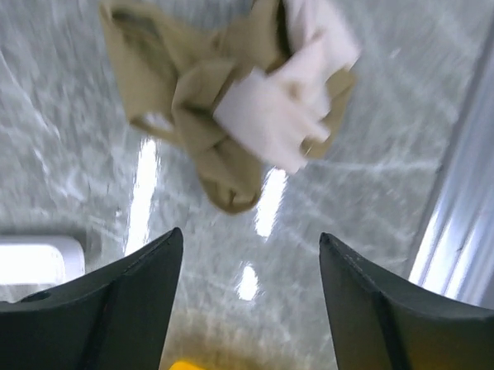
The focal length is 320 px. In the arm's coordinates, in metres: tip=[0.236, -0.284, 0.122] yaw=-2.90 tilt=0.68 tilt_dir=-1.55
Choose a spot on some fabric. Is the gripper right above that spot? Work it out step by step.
Fabric: pixel (175, 69)
Going straight down, the gripper lands at: (235, 200)
Gap right in the image ≈ -0.038 m
Gap up in the image ≈ 0.087 m
Image right, in the arm's axes = (cos(yaw), sin(yaw)) = (cos(-2.90), sin(-2.90)) = (-0.971, -0.239)
Image up, in the arm's axes = (-sin(yaw), cos(yaw)) = (0.239, -0.971)
Move = gap right × image right + gap up × image up = -0.038 × (-0.971, -0.239) + 0.087 × (0.239, -0.971) = (0.058, -0.075) m
New position = tip + move = (0.236, -0.284) + (0.058, -0.075) = (0.294, -0.359) m
Length of the move = √(0.058² + (-0.075)²) = 0.095 m
Lined up (within 0.02 m)? 0.095 ≥ 0.02, so no
